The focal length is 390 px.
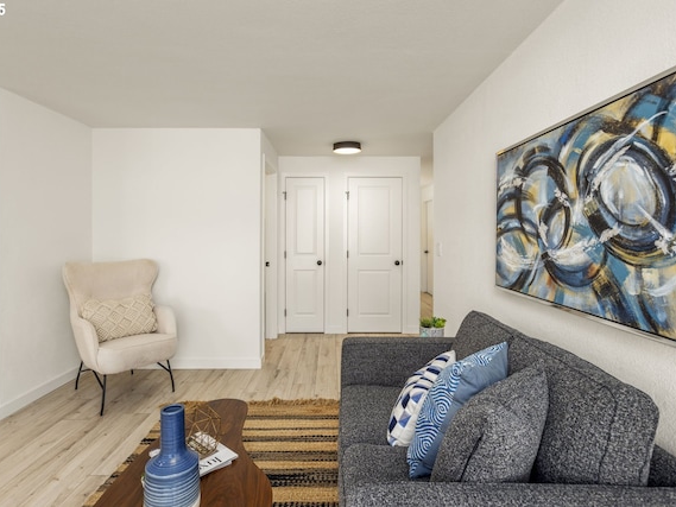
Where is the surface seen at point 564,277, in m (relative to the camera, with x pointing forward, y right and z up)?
(1.59, 0.91, -0.10)

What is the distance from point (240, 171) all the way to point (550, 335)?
2.94 metres

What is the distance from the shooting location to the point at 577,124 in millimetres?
1522

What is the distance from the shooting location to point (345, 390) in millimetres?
2081

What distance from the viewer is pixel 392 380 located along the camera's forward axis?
2.14 metres

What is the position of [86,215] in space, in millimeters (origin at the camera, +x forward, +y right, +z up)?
(3608, -2341, 353)

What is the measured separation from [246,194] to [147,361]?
1684mm

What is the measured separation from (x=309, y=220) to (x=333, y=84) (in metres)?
2.54

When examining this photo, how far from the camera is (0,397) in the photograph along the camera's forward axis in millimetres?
2667

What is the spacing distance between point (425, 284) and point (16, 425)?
752cm

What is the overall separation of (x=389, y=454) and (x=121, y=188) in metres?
3.51

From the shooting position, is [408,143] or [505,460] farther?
[408,143]

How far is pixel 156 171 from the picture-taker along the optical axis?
3697 mm

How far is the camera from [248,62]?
2.30m

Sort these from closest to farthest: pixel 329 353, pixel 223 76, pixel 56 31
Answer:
pixel 56 31 < pixel 223 76 < pixel 329 353

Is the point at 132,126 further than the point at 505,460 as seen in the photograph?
Yes

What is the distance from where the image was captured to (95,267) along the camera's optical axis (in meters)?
3.25

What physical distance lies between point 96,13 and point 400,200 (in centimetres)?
380

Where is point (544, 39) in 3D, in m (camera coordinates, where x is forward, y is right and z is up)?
(1.84, 0.96, 0.99)

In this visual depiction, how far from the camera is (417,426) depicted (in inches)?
49.5

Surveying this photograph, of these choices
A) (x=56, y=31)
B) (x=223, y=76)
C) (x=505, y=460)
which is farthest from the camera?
(x=223, y=76)

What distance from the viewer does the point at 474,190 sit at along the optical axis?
8.84ft

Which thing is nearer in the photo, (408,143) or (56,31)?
(56,31)
